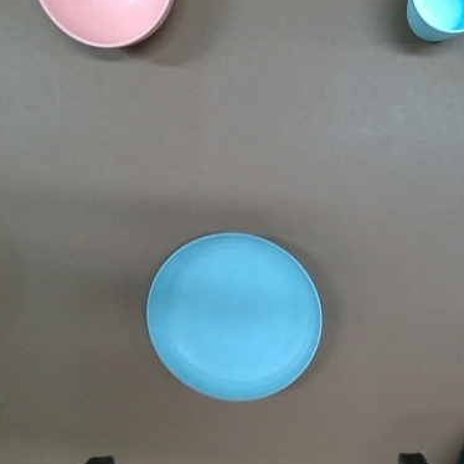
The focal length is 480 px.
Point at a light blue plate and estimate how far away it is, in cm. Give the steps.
Position in the image: (233, 305)
Opposite edges: (147, 316), (321, 316)
Apparent span = 321 - 147 = 174 px
Physical span ≈ 20.1 cm
Distance = focal length * physical span / apparent span = 480 * 20.1 / 174 = 55.4 cm
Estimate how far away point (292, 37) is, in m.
0.484
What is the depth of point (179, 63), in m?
0.496
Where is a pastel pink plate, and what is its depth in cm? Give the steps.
Position in the image: (102, 16)
Opposite edges: (50, 17), (165, 17)
Apparent span = 165 - 50 = 115 px
Physical span ≈ 10.9 cm
Distance = focal length * physical span / apparent span = 480 * 10.9 / 115 = 45.5 cm
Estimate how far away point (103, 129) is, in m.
0.518
